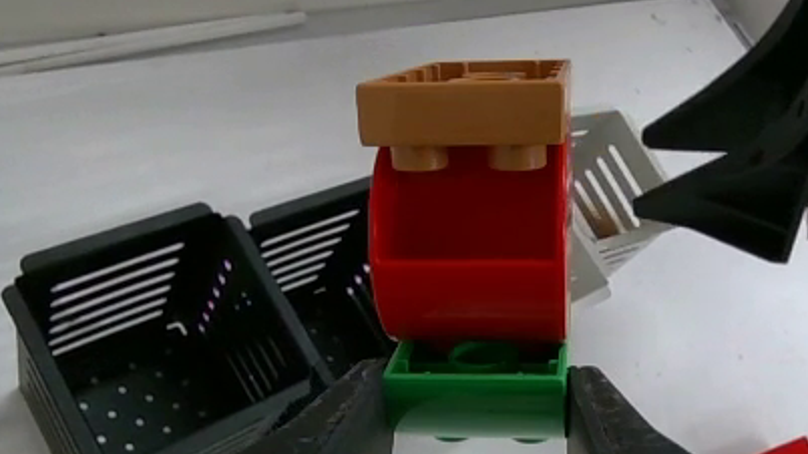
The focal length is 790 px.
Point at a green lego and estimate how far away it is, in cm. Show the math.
Location: (491, 388)
Opposite edges: (384, 387), (565, 393)
Apparent span = sqrt((565 - 384)^2 + (393 - 387)^2) = 181 px
Real span ≈ 3.1 cm
Depth = focal length * real span / apparent span = 790 * 3.1 / 181 = 13.5 cm
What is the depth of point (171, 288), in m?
0.34
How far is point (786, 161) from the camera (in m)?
0.34
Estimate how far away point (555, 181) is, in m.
0.12
